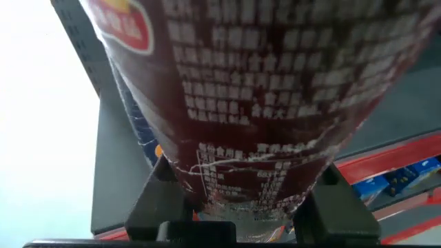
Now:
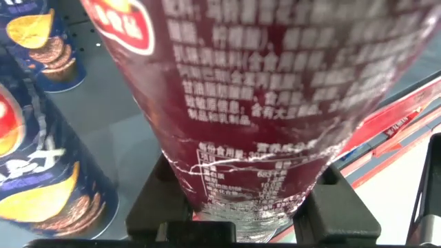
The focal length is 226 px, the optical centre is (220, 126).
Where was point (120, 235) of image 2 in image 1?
hidden
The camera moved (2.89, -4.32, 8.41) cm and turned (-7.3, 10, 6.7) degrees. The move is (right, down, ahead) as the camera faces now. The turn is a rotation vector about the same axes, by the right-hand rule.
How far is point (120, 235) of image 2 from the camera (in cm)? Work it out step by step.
Same point in image 1: hidden, so can't triangulate
Depth by eye ≈ 19.7 cm
